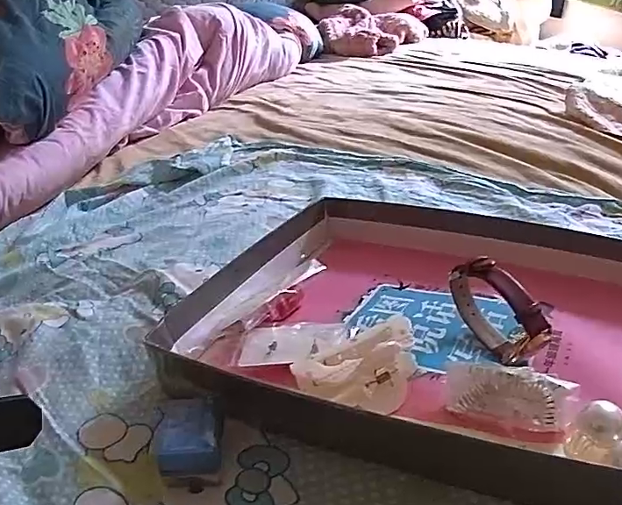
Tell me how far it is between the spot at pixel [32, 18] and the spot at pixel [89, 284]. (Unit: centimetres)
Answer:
About 45.0 cm, straight-line.
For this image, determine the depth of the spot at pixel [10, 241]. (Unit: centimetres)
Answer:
Roughly 59.7 cm from the viewpoint.
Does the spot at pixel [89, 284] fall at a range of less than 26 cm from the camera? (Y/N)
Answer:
N
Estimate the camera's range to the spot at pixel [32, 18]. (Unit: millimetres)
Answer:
Maybe 644 mm.
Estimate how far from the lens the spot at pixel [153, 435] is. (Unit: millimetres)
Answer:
Looks like 284 mm.
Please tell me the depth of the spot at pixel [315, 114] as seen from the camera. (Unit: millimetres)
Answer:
Looks like 926 mm.
